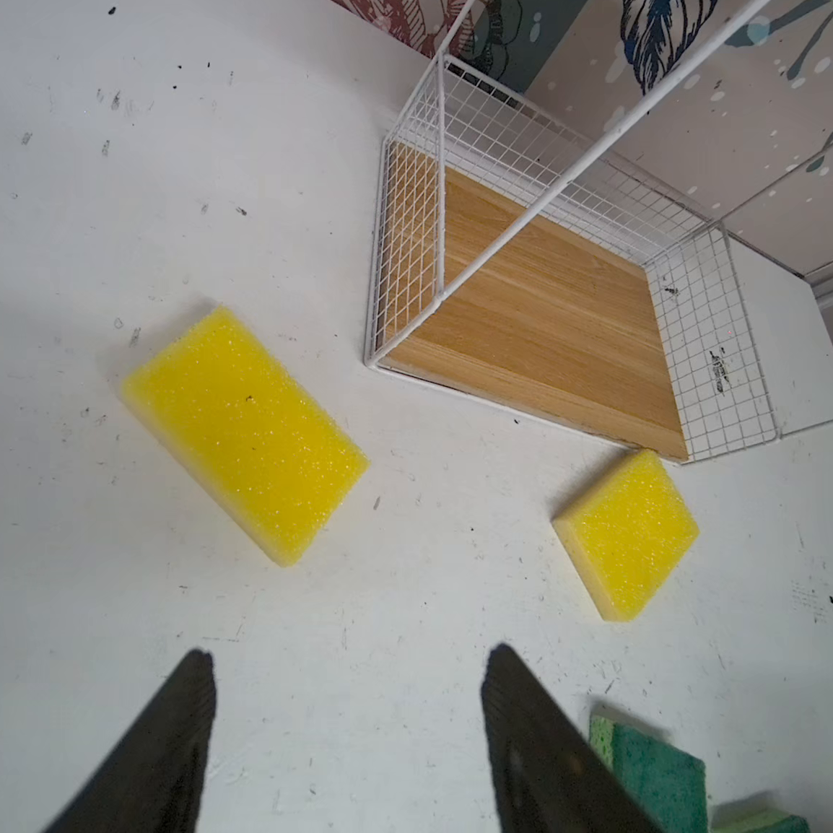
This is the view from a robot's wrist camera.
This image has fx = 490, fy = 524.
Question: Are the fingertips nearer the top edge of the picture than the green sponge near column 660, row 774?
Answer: Yes

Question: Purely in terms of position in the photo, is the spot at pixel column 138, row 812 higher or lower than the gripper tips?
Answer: Lower

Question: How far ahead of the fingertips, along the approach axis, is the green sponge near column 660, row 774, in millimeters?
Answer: 93 mm

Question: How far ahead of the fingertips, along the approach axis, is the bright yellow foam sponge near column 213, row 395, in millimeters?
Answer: 156 mm

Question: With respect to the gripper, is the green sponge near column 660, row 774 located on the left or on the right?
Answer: Right

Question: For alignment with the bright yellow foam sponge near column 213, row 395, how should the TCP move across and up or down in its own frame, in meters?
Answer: Left 0.064 m, down 0.024 m

